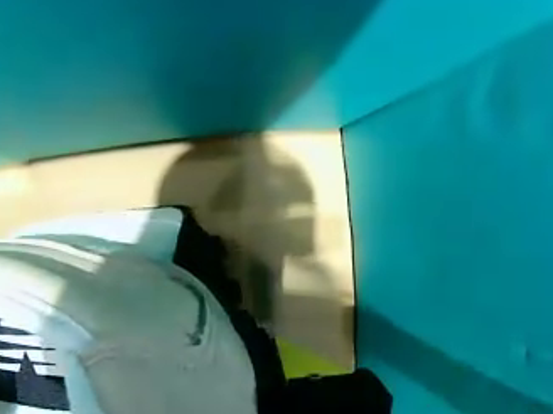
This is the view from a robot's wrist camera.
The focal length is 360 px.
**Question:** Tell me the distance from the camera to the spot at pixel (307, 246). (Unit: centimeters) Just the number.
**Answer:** 15.9

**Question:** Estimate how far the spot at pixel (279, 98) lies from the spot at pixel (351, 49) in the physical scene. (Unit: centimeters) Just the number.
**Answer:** 3.7

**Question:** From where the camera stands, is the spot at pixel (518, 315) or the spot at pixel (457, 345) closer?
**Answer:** spot at pixel (518, 315)

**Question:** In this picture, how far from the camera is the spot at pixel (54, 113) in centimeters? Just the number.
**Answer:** 8.4

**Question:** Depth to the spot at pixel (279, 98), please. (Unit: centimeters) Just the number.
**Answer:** 10.4

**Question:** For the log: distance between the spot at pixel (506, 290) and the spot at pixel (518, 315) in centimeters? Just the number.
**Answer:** 0.7

